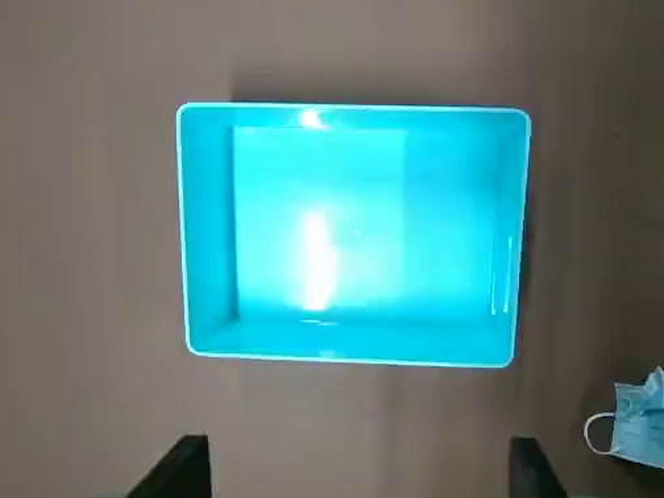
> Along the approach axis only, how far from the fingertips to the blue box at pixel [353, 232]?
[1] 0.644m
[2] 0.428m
[2] 0.428m
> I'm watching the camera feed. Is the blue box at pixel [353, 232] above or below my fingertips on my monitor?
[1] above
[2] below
[1] above
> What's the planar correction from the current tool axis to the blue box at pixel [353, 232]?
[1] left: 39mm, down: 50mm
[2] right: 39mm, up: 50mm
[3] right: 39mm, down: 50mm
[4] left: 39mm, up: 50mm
[4] left: 39mm, up: 50mm
